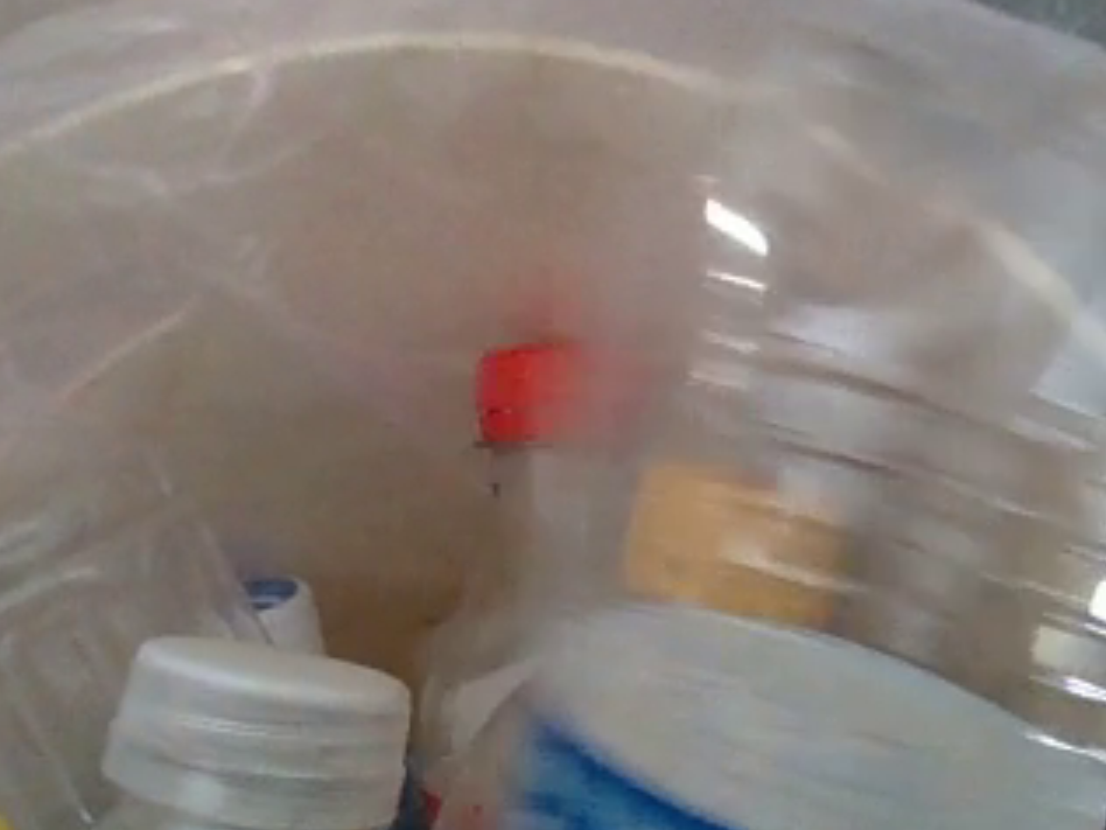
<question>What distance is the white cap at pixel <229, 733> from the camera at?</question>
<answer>Around 17.9 cm</answer>
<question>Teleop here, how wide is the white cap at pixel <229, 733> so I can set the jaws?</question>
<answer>Around 2.3 cm</answer>
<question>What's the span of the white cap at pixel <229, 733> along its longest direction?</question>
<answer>Around 3.9 cm</answer>
